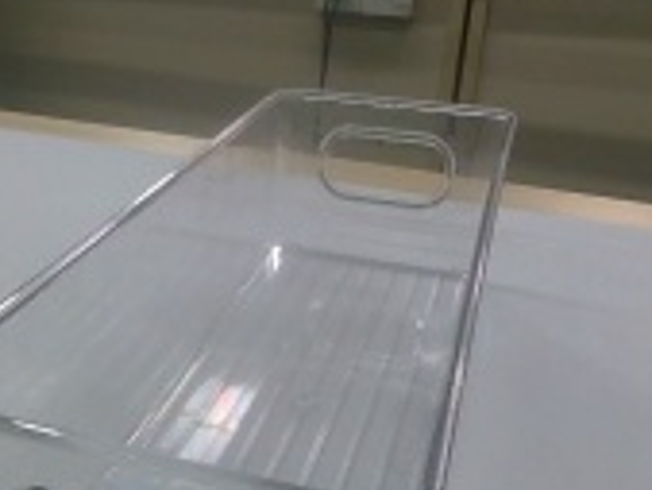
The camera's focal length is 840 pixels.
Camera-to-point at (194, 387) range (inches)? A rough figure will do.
11

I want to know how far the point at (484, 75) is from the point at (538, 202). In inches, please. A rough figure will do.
42

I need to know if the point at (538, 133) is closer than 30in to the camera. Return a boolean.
False

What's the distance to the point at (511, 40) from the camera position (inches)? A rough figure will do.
60

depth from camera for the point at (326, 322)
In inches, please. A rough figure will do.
13

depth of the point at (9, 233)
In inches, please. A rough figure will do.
15

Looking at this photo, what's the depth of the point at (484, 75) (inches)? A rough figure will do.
61

